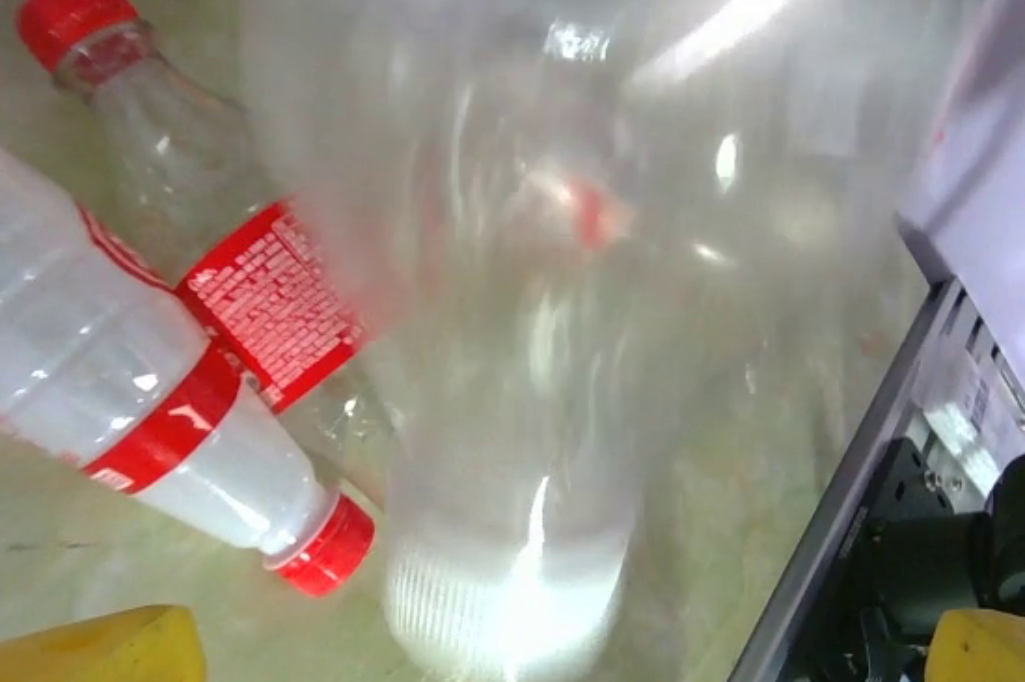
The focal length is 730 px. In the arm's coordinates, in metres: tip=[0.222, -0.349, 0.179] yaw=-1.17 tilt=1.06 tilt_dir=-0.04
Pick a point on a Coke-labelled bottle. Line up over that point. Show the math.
Coke-labelled bottle: pixel (84, 360)
Where the gripper would land: (233, 637)
Error right in the picture: about -0.057 m
Error up in the picture: about 0.058 m
Picture right, in the arm's axes = (cos(yaw), sin(yaw)) = (cos(-1.17), sin(-1.17)) = (0.390, -0.921)
Picture up, in the arm's axes = (-sin(yaw), cos(yaw)) = (0.921, 0.390)
Move = error right * picture right + error up * picture up = -0.057 * (0.390, -0.921) + 0.058 * (0.921, 0.390) = (0.031, 0.075) m
New position = tip + move = (0.222, -0.349) + (0.031, 0.075) = (0.253, -0.274) m
Length of the move = sqrt(0.031^2 + 0.075^2) = 0.081 m
Lined up to begin with (within 0.02 m)? 0.081 >= 0.02, so no
